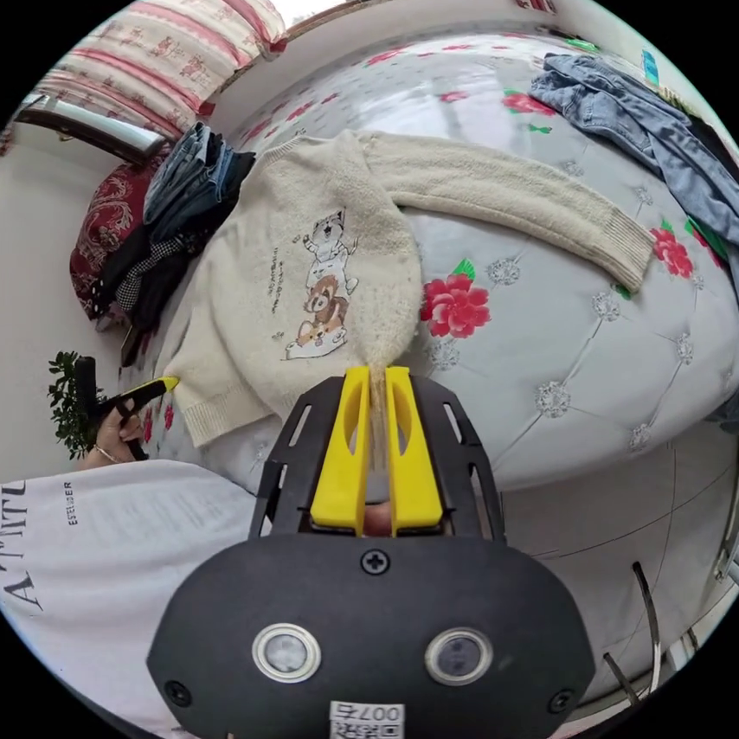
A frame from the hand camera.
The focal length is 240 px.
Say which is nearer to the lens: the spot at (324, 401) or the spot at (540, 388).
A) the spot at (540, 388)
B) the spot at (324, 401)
B
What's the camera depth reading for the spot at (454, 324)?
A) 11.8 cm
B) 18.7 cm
B
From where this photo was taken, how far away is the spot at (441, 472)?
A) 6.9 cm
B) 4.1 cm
A
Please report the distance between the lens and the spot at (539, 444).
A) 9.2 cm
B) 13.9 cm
B
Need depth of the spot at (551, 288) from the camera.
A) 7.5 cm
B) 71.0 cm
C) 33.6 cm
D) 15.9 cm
D
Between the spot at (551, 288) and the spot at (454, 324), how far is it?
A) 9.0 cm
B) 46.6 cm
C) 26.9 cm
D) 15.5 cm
A
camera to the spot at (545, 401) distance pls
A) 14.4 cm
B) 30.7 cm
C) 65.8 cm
A
